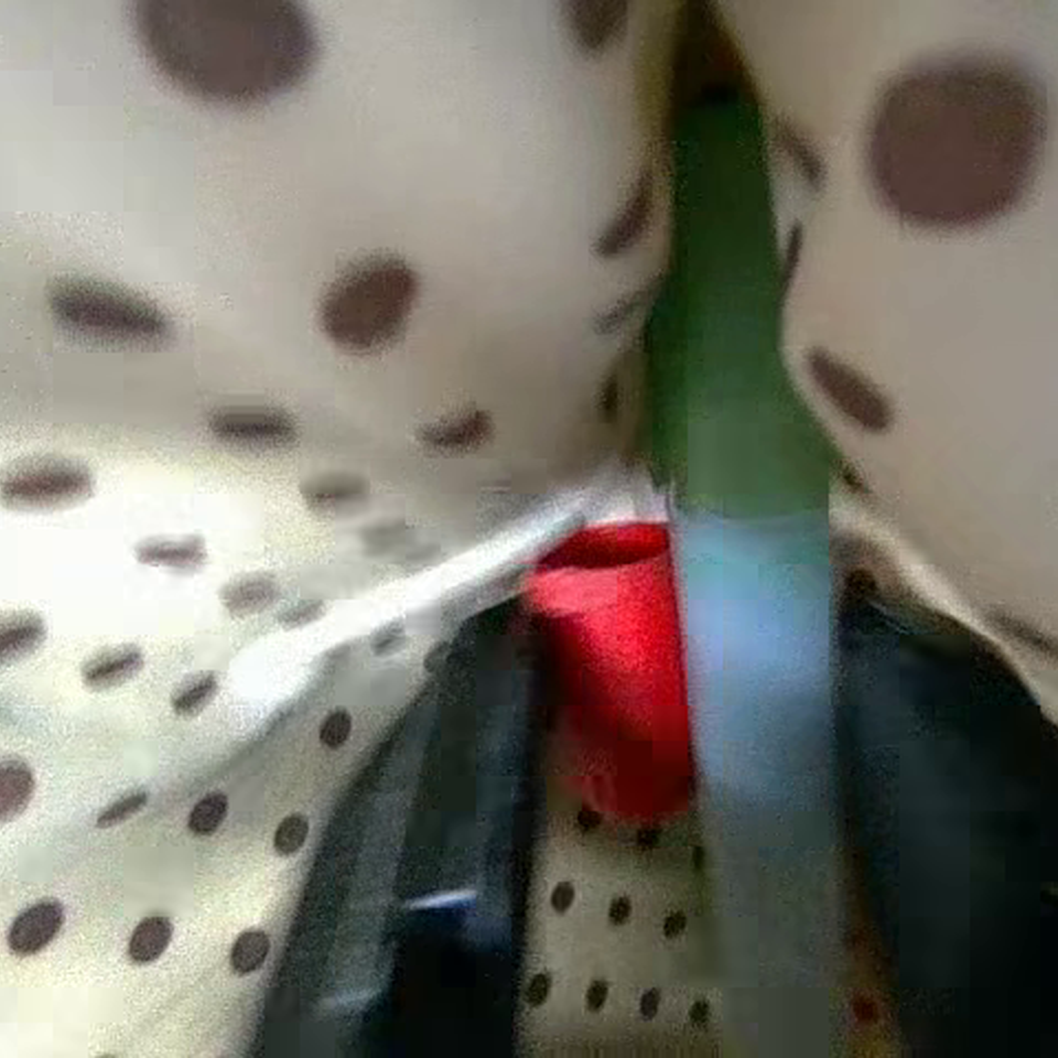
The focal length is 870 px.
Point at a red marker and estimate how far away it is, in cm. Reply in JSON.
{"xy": [611, 662], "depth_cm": 9.1}
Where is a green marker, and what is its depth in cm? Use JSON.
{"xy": [732, 439], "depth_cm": 7.5}
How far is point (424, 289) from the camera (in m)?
0.061
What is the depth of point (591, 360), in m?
0.068
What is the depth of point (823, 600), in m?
0.081
